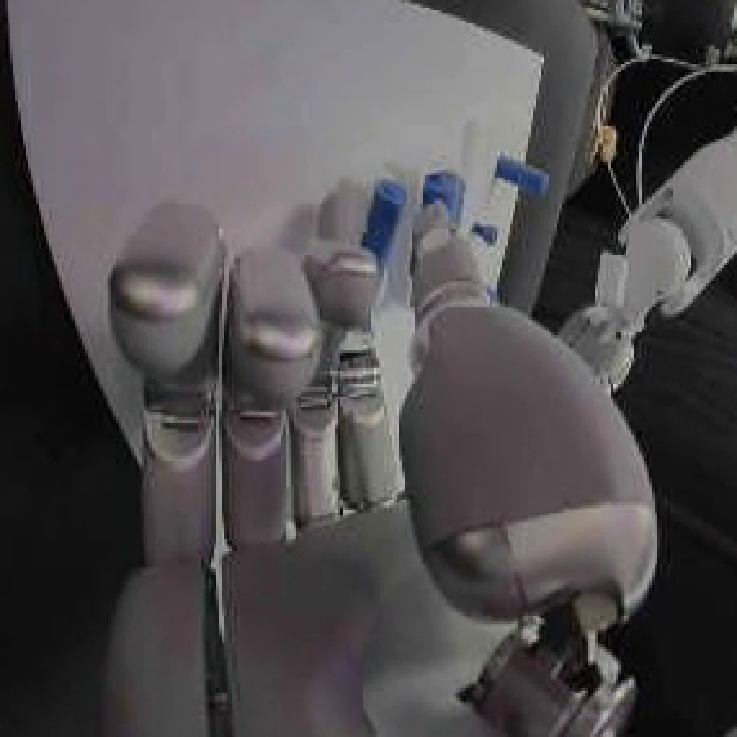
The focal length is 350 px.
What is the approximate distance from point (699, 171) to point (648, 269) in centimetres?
12.8

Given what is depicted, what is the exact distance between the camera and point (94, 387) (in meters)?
0.103

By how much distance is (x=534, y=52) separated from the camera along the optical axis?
0.835 ft

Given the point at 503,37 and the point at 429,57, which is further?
the point at 503,37

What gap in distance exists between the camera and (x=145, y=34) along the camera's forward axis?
0.068m

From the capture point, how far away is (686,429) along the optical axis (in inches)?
43.05

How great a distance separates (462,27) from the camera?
16.4 cm

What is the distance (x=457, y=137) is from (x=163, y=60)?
0.188 metres

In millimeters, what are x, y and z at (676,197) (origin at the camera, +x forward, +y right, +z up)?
(286, 365, 151)

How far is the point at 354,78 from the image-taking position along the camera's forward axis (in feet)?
0.427

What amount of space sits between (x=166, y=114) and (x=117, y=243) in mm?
36

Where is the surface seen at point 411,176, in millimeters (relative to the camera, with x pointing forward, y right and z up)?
(187, 24, 89)

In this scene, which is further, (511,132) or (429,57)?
(511,132)

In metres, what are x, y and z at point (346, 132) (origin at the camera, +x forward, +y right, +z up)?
(0.141, -0.011, 0.085)

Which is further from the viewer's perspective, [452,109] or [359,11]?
[452,109]

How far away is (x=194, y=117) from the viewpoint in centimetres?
9.2

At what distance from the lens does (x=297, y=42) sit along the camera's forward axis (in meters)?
0.104

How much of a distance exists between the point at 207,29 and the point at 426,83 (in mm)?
126

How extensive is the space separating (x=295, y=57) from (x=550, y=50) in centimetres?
34.4

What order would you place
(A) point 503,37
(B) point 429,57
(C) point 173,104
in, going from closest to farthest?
(C) point 173,104 < (B) point 429,57 < (A) point 503,37

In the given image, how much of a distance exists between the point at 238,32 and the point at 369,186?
0.303 feet

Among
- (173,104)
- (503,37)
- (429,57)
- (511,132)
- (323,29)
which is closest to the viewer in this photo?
(173,104)

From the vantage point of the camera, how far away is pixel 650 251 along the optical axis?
11.58 inches
